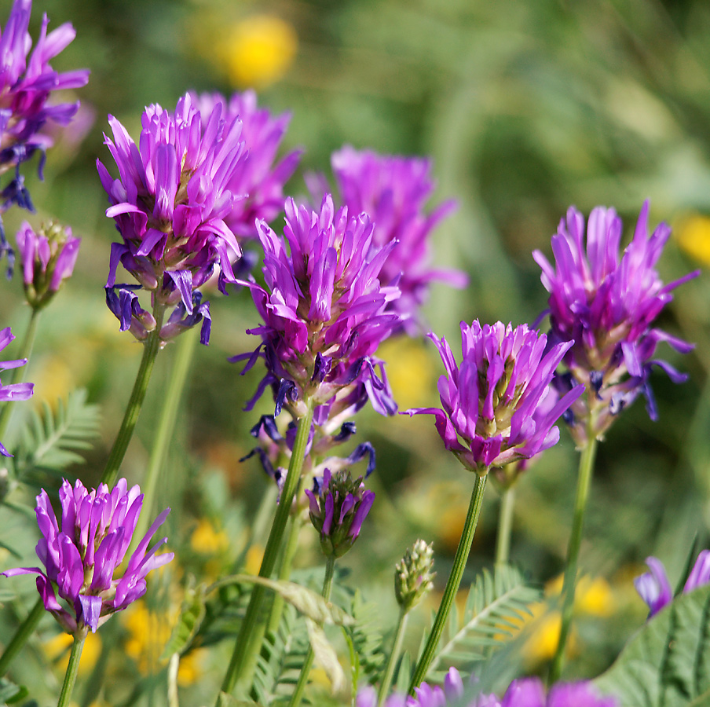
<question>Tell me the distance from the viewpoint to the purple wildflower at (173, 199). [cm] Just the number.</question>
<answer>23</answer>
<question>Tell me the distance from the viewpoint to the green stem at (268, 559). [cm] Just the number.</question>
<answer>23</answer>
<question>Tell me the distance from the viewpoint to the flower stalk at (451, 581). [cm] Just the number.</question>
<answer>23</answer>
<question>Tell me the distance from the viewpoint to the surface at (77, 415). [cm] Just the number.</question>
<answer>29</answer>
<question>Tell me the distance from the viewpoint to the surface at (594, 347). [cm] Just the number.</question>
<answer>26</answer>
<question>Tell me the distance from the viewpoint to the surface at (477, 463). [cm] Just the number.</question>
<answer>23</answer>
